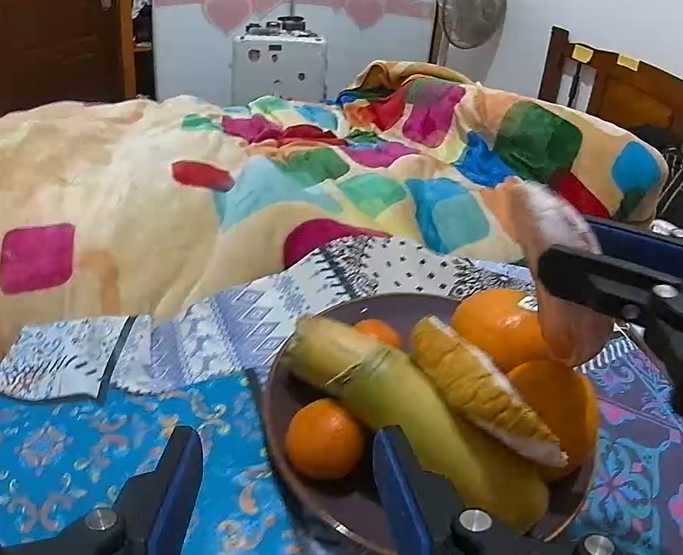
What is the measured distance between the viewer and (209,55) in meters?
1.663

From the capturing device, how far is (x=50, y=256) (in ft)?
1.219

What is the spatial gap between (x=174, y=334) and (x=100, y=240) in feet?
0.451

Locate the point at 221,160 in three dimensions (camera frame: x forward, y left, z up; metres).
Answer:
(0.612, 0.173, 0.177)

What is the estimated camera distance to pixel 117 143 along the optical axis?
0.604 metres

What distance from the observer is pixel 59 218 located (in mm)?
405

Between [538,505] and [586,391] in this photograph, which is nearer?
[538,505]

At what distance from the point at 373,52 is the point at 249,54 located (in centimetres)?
73.5

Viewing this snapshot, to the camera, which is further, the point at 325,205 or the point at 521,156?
the point at 521,156

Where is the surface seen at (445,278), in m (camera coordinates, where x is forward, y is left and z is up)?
(0.398, -0.097, 0.000)

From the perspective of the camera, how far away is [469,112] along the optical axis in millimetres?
755

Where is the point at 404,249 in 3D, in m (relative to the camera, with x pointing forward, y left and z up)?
(0.440, -0.064, 0.029)

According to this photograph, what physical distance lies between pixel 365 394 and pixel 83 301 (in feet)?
1.032

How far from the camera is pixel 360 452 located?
180mm

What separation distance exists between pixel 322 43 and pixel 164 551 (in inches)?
66.29

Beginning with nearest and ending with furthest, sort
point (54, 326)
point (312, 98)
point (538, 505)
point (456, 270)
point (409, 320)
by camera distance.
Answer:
1. point (538, 505)
2. point (409, 320)
3. point (54, 326)
4. point (456, 270)
5. point (312, 98)

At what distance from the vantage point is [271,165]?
0.540m

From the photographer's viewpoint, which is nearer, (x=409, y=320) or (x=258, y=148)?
(x=409, y=320)

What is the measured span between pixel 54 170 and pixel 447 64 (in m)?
1.902

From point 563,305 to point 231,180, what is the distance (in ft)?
1.585

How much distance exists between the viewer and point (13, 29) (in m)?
1.547

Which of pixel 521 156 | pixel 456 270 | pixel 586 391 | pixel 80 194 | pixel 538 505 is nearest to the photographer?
pixel 538 505

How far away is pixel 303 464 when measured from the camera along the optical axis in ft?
0.577
